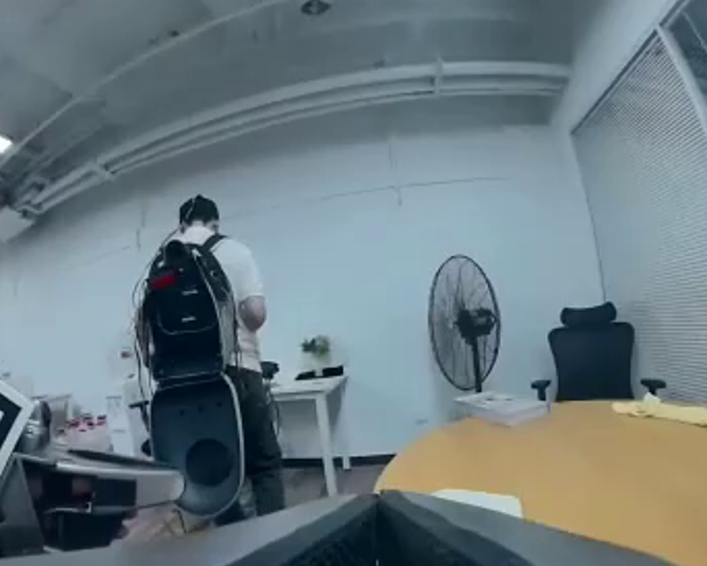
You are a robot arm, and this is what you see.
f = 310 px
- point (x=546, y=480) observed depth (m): 0.417
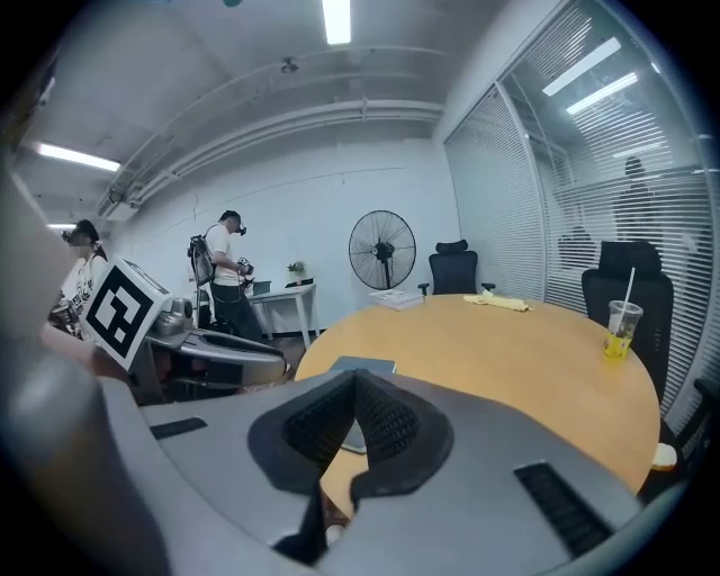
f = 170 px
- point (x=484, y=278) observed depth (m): 1.507
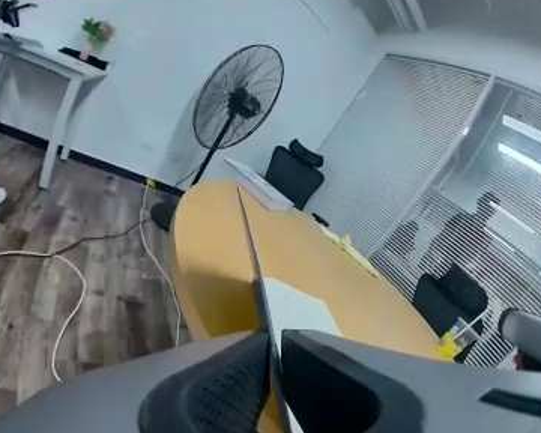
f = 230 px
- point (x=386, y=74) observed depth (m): 1.820
